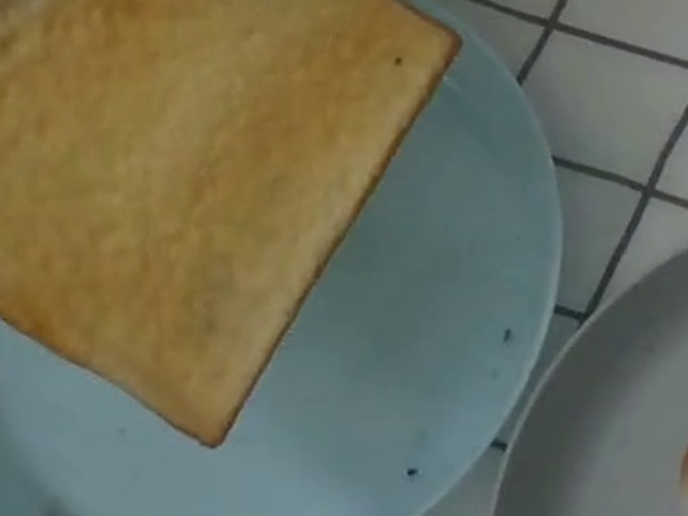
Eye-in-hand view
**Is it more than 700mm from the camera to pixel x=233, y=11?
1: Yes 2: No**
2

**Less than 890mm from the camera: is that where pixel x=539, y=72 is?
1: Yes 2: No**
1

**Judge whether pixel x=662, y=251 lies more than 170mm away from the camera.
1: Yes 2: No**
1

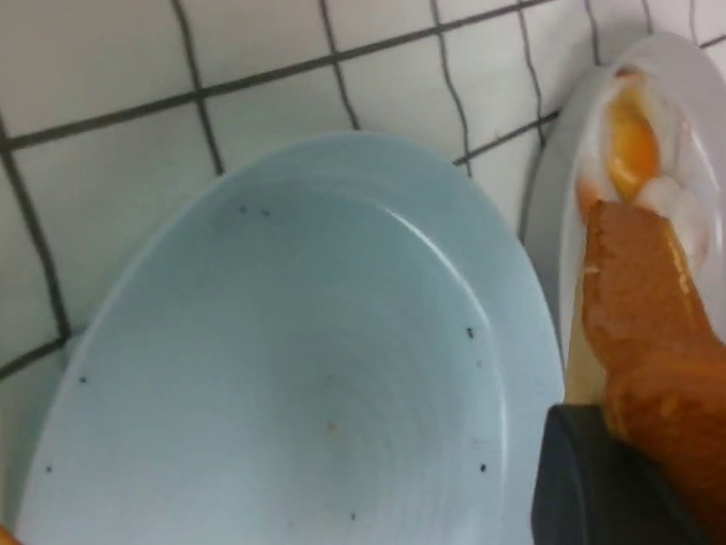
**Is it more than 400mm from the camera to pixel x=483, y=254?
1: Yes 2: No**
2

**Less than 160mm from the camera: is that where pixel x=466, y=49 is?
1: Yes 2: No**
2

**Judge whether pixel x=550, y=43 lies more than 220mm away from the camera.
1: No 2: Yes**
2

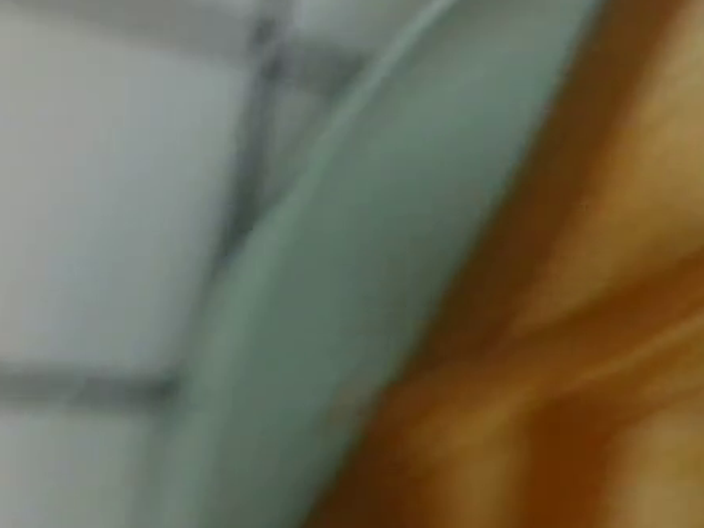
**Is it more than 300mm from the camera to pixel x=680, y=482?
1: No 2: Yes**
1

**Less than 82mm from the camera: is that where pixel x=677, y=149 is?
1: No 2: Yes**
1

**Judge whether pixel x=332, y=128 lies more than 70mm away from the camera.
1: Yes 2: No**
1

